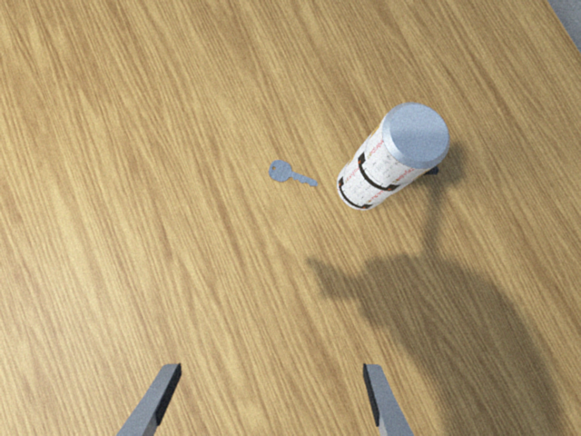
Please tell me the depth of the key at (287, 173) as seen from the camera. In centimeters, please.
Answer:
Around 38.9 cm.
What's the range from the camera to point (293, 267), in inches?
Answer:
Around 14.6 in.
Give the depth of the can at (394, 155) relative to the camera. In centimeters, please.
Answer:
Around 26.9 cm.
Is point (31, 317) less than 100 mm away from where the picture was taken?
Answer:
Nope.
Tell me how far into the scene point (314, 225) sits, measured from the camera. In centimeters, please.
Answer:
Around 38.5 cm.
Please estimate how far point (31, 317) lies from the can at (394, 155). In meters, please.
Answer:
Around 0.336 m.
